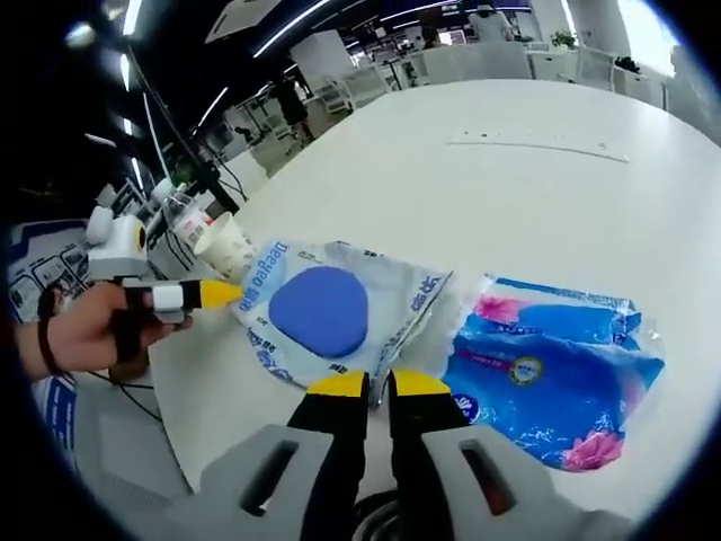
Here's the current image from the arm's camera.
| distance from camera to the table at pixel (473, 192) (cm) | 22.6 |
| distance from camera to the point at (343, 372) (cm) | 14.9 |
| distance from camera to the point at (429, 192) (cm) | 25.4 |
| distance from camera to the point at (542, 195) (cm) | 18.6 |
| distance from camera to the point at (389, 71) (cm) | 247.4 |
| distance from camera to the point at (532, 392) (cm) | 9.4 |
